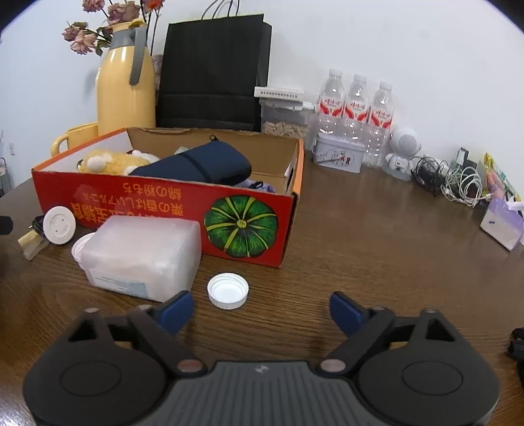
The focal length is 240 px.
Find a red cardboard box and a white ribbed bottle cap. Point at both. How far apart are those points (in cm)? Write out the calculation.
Red cardboard box: pixel (244, 225), depth ≈ 18.6 cm
White ribbed bottle cap: pixel (228, 290), depth ≈ 16.9 cm
Gap in the image plane ≈ 4.8 cm
Depth gap = 18.6 − 16.9 = 1.7 cm
Straight-line distance = √(gap in the image plane² + depth gap²) = √(4.8² + 1.7²) = 5.1 cm
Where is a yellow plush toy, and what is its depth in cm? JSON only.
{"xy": [101, 162], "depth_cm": 21.8}
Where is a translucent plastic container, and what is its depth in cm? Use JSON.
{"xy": [148, 258], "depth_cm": 14.6}
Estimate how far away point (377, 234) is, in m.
0.276
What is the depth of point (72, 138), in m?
0.391
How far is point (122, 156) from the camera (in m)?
0.237
